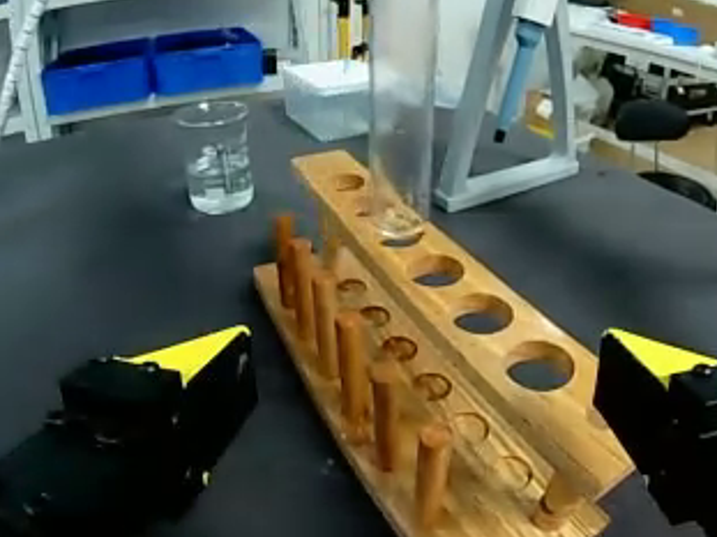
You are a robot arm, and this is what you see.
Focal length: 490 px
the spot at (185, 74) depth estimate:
155.5 cm
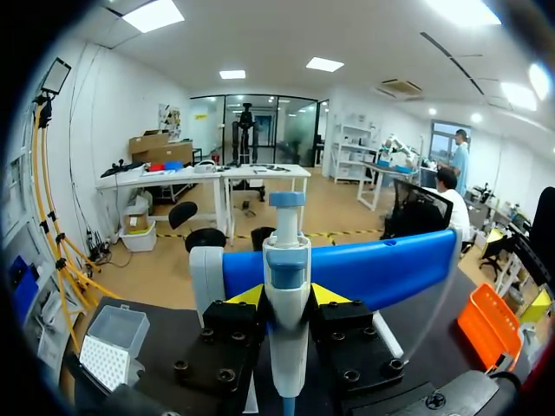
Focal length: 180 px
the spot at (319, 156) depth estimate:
574.6 cm
